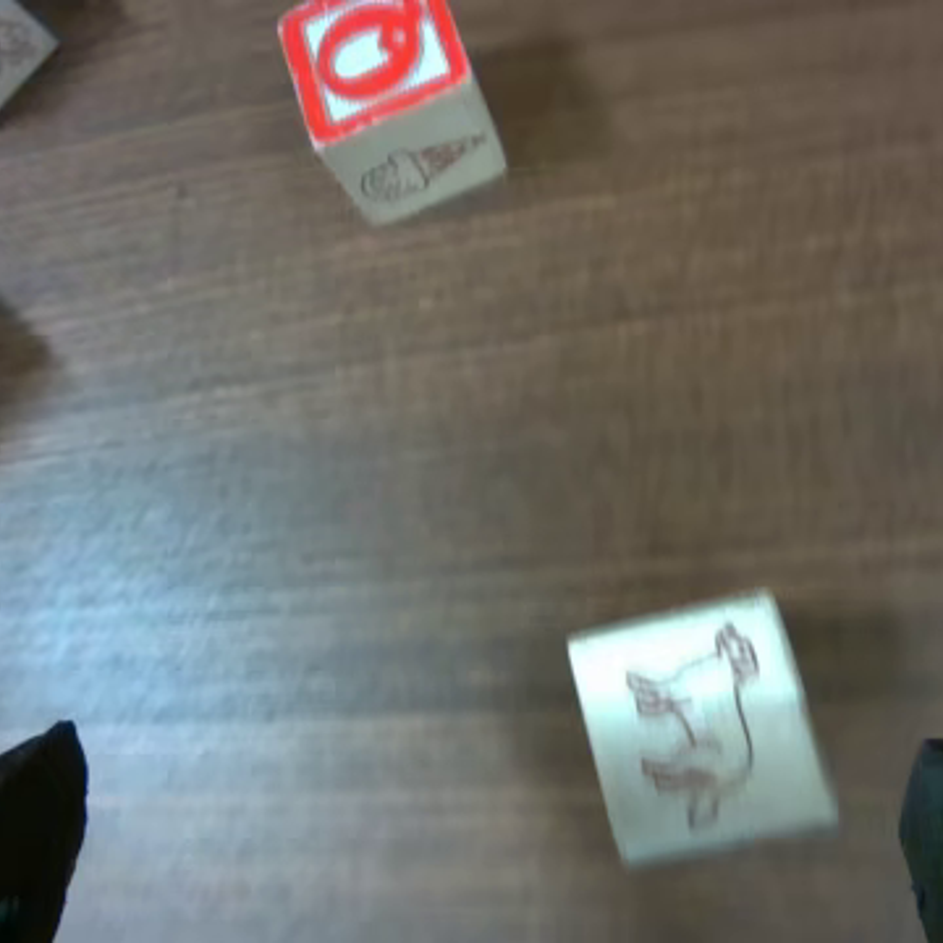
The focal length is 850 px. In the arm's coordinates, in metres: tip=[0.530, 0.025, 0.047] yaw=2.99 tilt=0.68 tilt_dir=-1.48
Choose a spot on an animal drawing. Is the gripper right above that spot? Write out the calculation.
Animal drawing: at (692, 698)
Going straight down, the gripper lands at: (554, 741)
Offset right in the picture ≈ 0.023 m
Offset up in the picture ≈ 0.009 m
Picture right, in the arm's axes = (cos(yaw), sin(yaw)) = (cos(2.99), sin(2.99)) = (-0.989, 0.151)
Picture up, in the arm's axes = (-sin(yaw), cos(yaw)) = (-0.151, -0.989)
Move = offset right * picture right + offset up * picture up = 0.023 * (-0.989, 0.151) + 0.009 * (-0.151, -0.989) = (-0.024, -0.005) m
New position = tip + move = (0.530, 0.025) + (-0.024, -0.005) = (0.506, 0.020) m
Length of the move = sqrt((-0.024)^2 + (-0.005)^2) = 0.025 m
Lined up (within 0.02 m)? 0.025 >= 0.02, so no
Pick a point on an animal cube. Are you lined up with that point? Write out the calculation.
Animal cube: at (402, 129)
Going straight down, the gripper lands at: (554, 741)
Offset right in the picture ≈ -0.023 m
Offset up in the picture ≈ 0.104 m
Picture right, in the arm's axes = (cos(yaw), sin(yaw)) = (cos(2.99), sin(2.99)) = (-0.989, 0.151)
Picture up, in the arm's axes = (-sin(yaw), cos(yaw)) = (-0.151, -0.989)
Move = offset right * picture right + offset up * picture up = -0.023 * (-0.989, 0.151) + 0.104 * (-0.151, -0.989) = (0.007, -0.106) m
New position = tip + move = (0.530, 0.025) + (0.007, -0.106) = (0.537, -0.081) m
Length of the move = sqrt(0.007^2 + (-0.106)^2) = 0.106 m
Lined up (within 0.02 m)? 0.106 >= 0.02, so no
